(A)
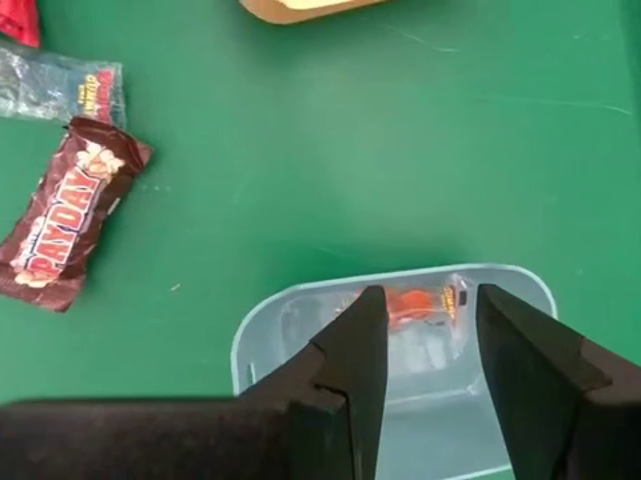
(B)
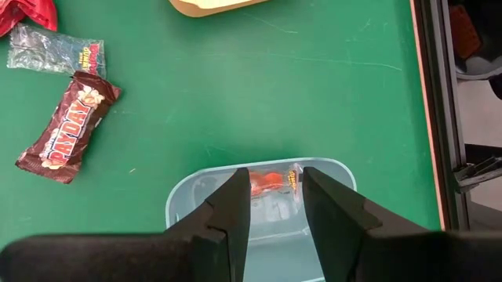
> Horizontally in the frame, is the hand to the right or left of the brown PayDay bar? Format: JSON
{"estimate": "right"}
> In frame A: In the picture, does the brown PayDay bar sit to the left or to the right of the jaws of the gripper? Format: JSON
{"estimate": "left"}
